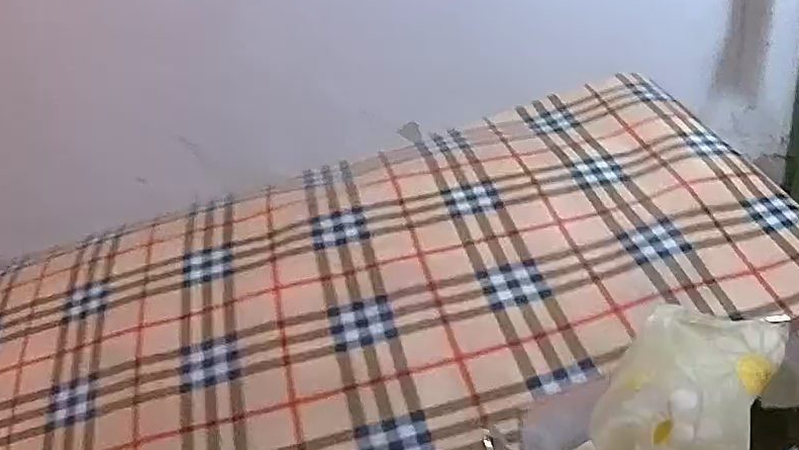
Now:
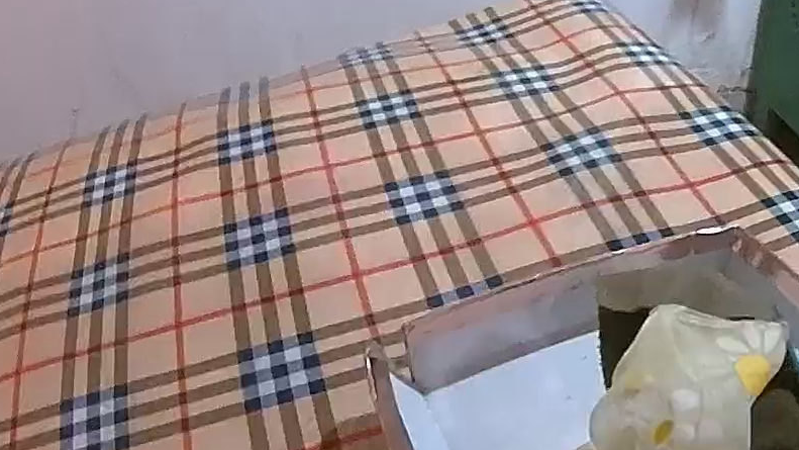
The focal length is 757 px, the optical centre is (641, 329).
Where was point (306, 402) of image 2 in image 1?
out of view
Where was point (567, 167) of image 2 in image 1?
[642, 256]
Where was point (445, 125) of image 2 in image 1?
[527, 215]
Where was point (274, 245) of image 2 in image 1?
[378, 329]
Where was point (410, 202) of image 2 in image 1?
[502, 290]
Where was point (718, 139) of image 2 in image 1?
[776, 226]
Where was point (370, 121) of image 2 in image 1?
[455, 210]
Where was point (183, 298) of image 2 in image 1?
[295, 377]
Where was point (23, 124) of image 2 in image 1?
[88, 190]
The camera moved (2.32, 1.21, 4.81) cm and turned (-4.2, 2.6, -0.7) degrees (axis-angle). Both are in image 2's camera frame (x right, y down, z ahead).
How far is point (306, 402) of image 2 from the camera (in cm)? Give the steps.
In image 1: out of view, so can't triangulate
Depth ≈ 30.8 cm
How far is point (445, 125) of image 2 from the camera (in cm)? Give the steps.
In image 1: (527, 215)
Lens distortion: too large to triangulate
Depth ≈ 45.6 cm
